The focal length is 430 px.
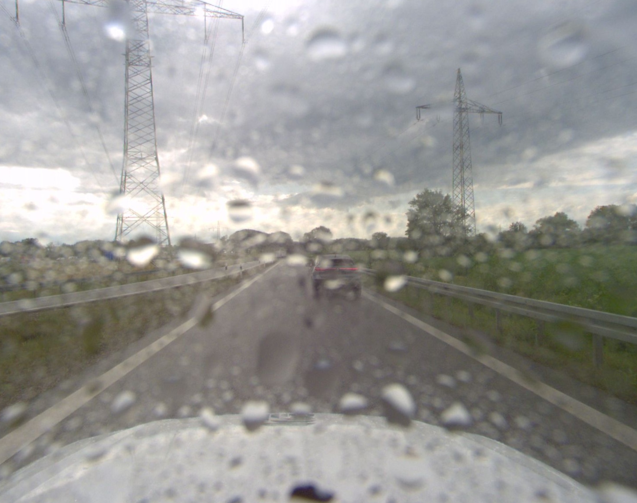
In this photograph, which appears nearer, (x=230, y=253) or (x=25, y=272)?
(x=230, y=253)

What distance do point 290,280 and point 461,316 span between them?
20.5ft

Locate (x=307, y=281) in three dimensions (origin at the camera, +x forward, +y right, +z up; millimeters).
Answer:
(14250, -429, -1006)

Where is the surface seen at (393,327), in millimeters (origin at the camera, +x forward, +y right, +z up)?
(9043, 1489, -1547)

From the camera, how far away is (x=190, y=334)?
310 inches

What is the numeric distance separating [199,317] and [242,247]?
18877mm

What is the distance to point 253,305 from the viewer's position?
12580 mm

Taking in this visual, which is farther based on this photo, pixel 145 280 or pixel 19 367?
pixel 145 280

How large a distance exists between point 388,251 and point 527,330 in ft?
72.2

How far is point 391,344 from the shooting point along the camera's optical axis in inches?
290

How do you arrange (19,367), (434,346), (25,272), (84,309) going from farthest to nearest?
1. (25,272)
2. (84,309)
3. (434,346)
4. (19,367)

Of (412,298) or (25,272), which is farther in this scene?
(25,272)

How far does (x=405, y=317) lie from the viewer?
409 inches

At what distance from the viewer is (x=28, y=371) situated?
5.56 m

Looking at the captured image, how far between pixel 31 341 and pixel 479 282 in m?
12.6

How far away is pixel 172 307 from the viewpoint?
1253 centimetres

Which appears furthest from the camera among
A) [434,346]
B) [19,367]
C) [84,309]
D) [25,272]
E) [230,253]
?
[25,272]

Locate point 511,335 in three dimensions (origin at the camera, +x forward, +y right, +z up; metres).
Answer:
(7.98, 3.35, -1.47)

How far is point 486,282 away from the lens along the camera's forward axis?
47.0 ft

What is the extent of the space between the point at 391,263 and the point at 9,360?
25.4 meters

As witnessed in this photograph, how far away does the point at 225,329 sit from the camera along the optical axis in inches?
337

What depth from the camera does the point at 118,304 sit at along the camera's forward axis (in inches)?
537

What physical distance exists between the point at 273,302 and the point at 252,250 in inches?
630
